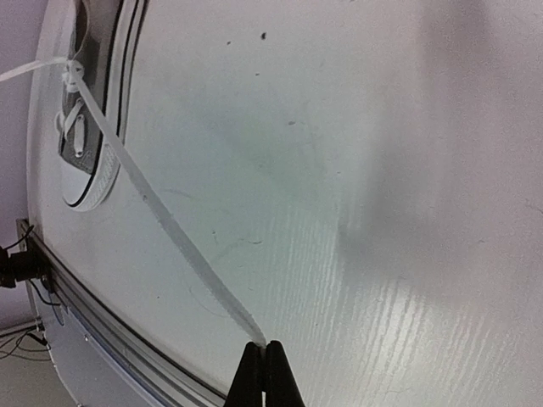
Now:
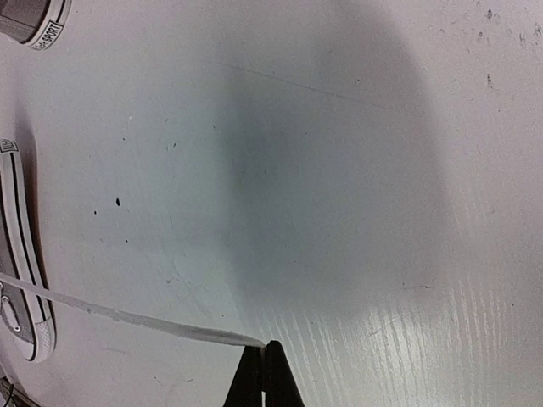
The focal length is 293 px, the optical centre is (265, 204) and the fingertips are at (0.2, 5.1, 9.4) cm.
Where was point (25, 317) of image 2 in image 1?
[96, 138]
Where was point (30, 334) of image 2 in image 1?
[93, 162]
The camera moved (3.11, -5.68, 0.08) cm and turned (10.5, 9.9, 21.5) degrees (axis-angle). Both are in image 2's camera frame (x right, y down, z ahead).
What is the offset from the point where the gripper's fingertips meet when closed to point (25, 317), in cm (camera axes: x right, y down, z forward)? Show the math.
Match in image 1: (96, 138)
Lens distortion: too large to triangulate
Depth ≈ 20.2 cm
Right of the camera ≈ -23.1 cm
Down from the camera ≈ 11.0 cm
Offset = (right, down, depth) − fingertips = (-23.1, 11.0, 20.2) − (0.2, 5.1, 9.4) = (-23.3, 5.9, 10.8) cm
Between the fingers? no
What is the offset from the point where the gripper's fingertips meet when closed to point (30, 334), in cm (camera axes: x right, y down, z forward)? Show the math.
Match in image 1: (93, 162)
Lens distortion: too large to triangulate
Depth ≈ 20.4 cm
Right of the camera ≈ -23.1 cm
Down from the camera ≈ 12.9 cm
Offset = (right, down, depth) − fingertips = (-23.1, 12.9, 20.4) − (0.2, 5.1, 9.4) = (-23.3, 7.8, 11.0) cm
Between the fingers? no
